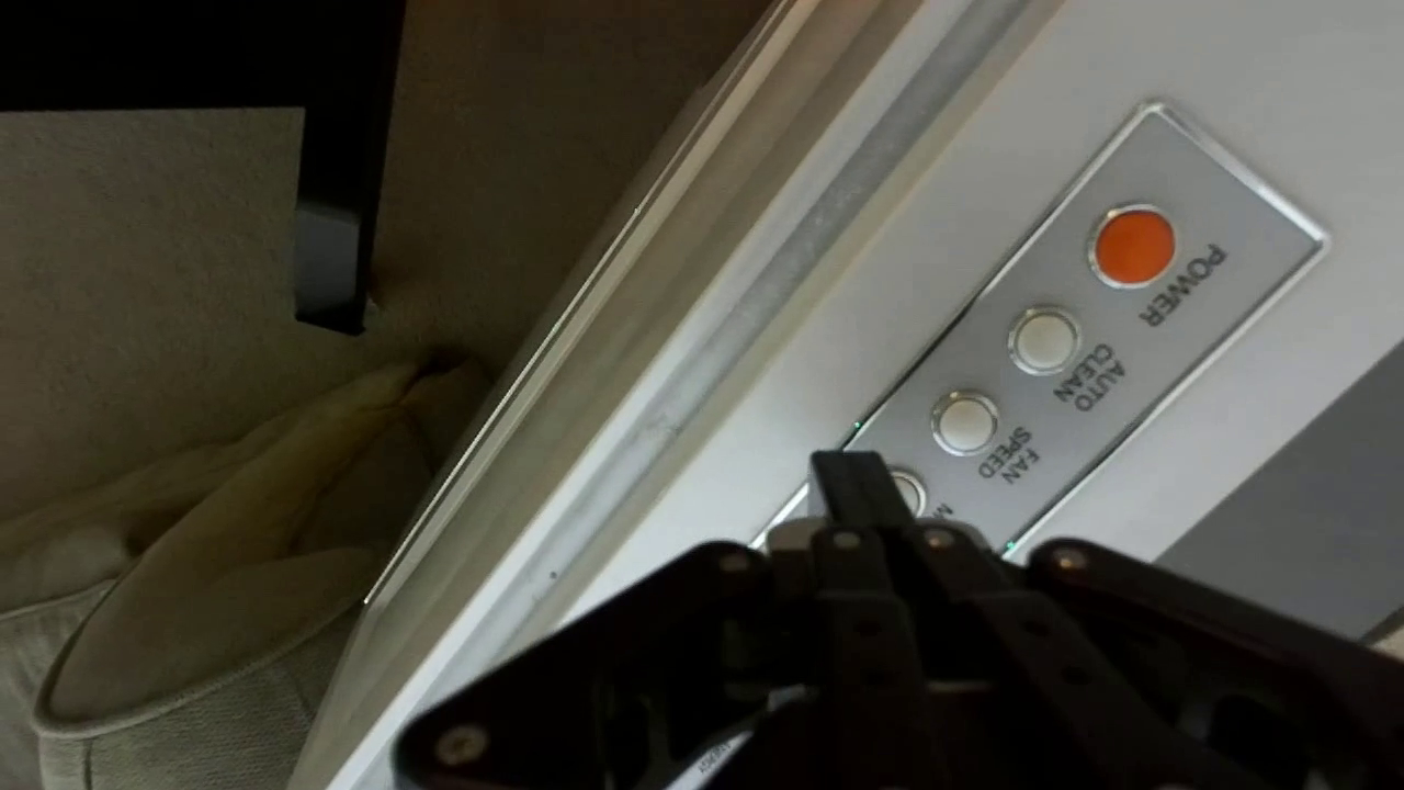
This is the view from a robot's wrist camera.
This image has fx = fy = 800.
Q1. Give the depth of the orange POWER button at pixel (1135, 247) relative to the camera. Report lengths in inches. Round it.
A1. Roughly 7 inches.

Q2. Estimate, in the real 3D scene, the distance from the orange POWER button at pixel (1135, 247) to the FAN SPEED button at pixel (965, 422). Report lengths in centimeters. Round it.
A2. I'd say 5 centimeters.

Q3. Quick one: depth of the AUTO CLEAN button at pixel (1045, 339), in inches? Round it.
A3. It's 7 inches away.

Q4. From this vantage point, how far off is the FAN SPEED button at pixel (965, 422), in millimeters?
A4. 189 millimeters or so.

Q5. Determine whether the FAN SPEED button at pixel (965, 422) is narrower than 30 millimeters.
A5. Yes

